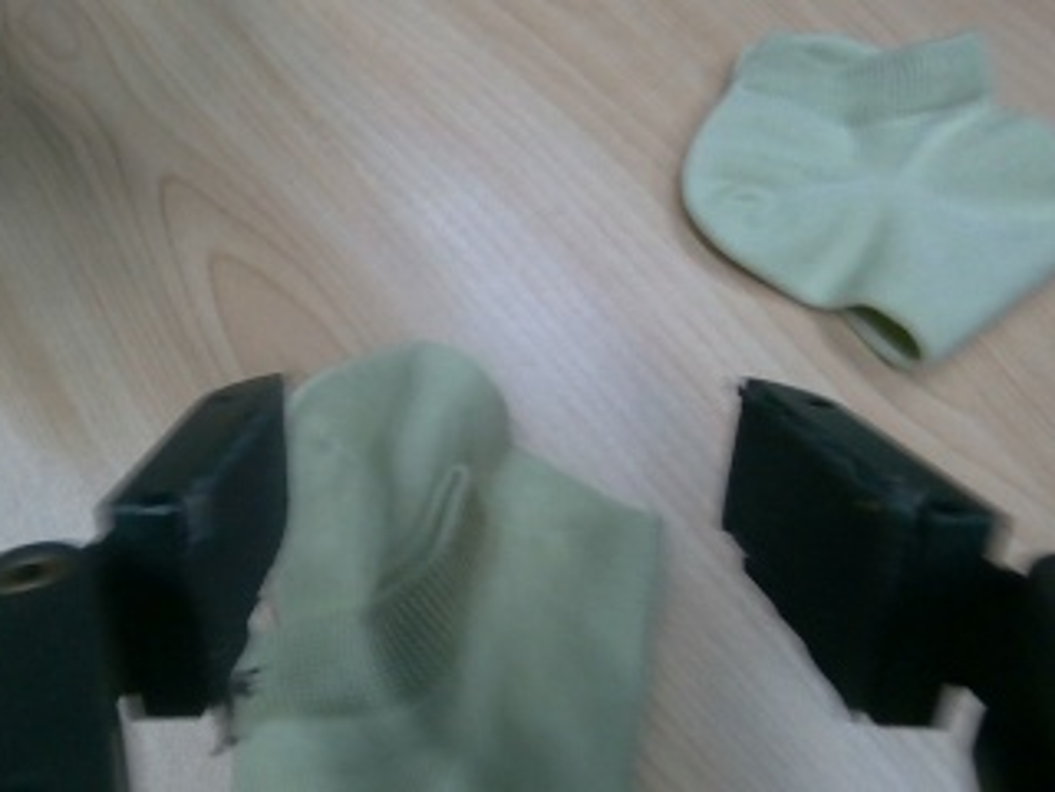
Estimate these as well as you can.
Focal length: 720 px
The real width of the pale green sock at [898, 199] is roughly 9.7 cm.
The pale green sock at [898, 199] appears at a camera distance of 18.8 cm.
